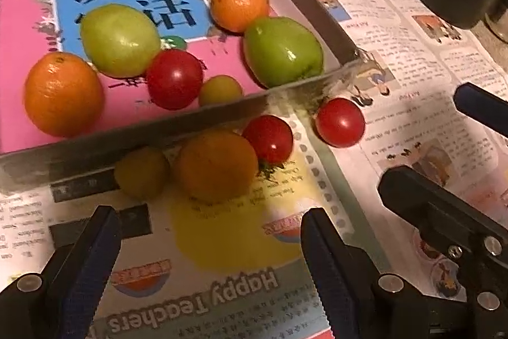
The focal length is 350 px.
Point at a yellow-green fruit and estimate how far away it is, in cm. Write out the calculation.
Position in the image: (142, 172)
Opposite edges: (132, 152), (155, 197)
Span in pixels = √((155 − 132)² + (197 − 152)²) = 51 px
Actual span ≈ 2.5 cm
Distance from the camera = focal length × actual span ÷ span in pixels = 350 × 2.5 ÷ 51 = 17.2 cm
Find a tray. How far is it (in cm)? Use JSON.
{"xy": [40, 169], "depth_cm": 15.6}
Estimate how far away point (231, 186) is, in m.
0.159
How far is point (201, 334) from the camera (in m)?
0.141
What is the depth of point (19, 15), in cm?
23.0
